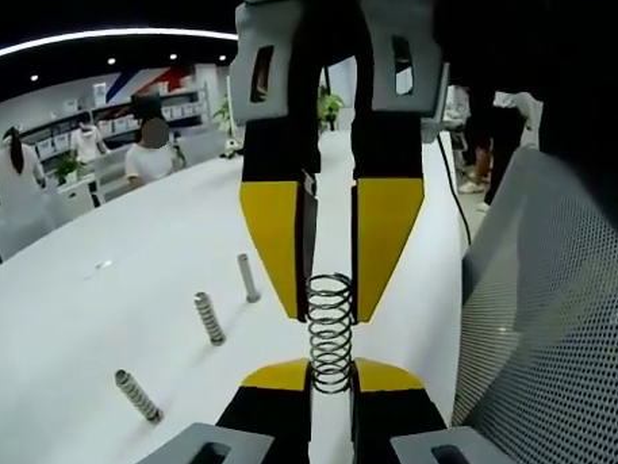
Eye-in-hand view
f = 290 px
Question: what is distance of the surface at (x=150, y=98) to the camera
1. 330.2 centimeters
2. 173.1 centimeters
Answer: 1

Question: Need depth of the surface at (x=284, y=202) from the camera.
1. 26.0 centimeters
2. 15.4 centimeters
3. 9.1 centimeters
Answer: 3

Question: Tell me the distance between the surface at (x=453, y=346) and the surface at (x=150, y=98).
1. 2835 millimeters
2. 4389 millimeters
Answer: 2

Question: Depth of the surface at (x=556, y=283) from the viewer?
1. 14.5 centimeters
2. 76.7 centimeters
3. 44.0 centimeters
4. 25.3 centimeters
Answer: 1

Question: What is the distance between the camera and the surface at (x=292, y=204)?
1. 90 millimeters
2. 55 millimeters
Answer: 1

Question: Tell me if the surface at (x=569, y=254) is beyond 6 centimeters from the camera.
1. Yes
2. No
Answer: 1

